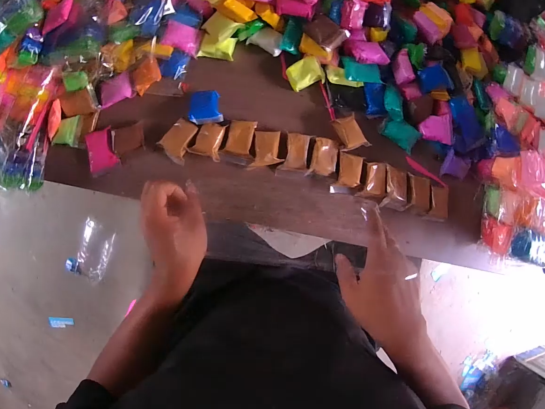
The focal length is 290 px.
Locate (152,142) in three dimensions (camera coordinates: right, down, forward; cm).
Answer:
(-19.1, -10.3, 42.9)

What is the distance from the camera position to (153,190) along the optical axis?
0.326 meters

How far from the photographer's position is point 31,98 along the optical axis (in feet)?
1.070

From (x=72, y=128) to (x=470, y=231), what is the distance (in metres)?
0.755

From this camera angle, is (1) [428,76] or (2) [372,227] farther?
(1) [428,76]

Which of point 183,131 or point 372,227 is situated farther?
point 183,131

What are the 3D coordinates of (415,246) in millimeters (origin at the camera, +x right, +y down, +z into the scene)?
(262, 72, 473)

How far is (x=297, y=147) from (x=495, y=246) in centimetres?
42.4

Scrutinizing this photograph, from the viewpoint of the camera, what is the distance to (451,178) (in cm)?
46.0

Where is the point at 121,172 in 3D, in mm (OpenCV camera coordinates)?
(-240, -54, 414)

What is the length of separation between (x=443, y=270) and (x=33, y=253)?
1.964m

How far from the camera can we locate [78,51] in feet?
0.986

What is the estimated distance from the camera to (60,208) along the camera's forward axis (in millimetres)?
1002

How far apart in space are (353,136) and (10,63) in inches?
22.56

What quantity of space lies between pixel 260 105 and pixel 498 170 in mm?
450

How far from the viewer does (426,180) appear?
0.445 m

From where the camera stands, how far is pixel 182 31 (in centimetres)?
38.9

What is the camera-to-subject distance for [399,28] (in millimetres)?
403

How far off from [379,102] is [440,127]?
0.123m

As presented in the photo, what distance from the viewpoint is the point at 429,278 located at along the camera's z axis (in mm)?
1176
